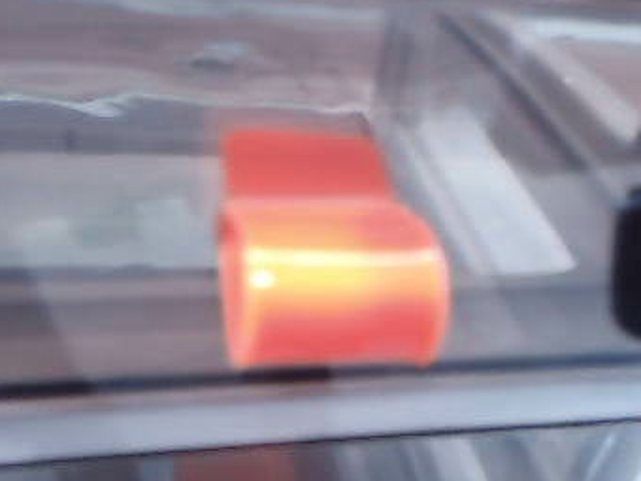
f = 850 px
Operator: Tell me how far into the scene the spot at pixel (587, 329) sits, measured from the camera.
Robot: around 3.5 in
Operator: If you measured straight from the spot at pixel (80, 82) to the spot at pixel (91, 397) with a ruler, what would you get?
Robot: around 1.2 in
Operator: What is the distance between the camera and the spot at pixel (453, 349)?
Robot: around 3.4 in
Operator: From this vantage point, how far off is the spot at pixel (460, 406)?
Robot: around 3.5 in
Operator: I need to know: is the spot at pixel (91, 397) over 6 in from the camera? Write 1 for yes and 0 for no.
Robot: 0
Operator: Between the spot at pixel (213, 461) and the spot at pixel (587, 329), what's the distance?
Robot: around 1.6 in
Operator: distance from camera to the spot at pixel (572, 244)?
Robot: around 3.3 in
Operator: 5.9 in: is the spot at pixel (80, 82) farther than that from the camera? Write 1 for yes and 0 for no.
Robot: 0
